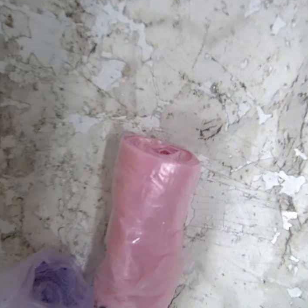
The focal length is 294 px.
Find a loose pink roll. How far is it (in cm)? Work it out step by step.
Location: (147, 244)
Edges: (105, 243), (182, 258)
Size in pixels = sqrt((182 - 105)**2 + (258 - 243)**2) = 78 px
Physical size ~ 3.6 cm
Depth = focal length * physical size / size in pixels = 294 * 3.6 / 78 = 13.6 cm
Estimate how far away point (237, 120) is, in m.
0.147
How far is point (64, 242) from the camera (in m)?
0.163
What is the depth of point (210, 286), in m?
0.165
